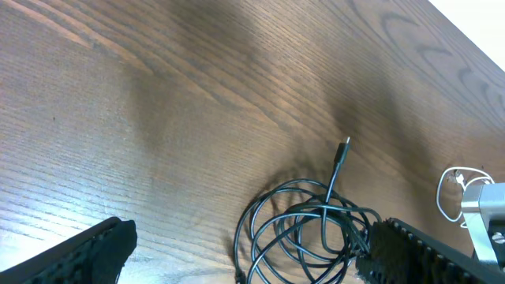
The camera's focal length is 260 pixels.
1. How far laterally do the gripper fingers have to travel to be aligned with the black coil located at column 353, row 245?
For the black coil located at column 353, row 245: 4.6in to the right.
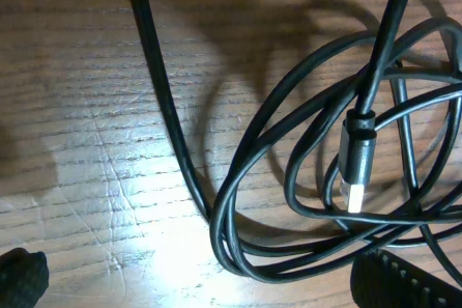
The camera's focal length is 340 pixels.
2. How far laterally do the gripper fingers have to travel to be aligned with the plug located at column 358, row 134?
For the plug located at column 358, row 134: 1.8in to the right.
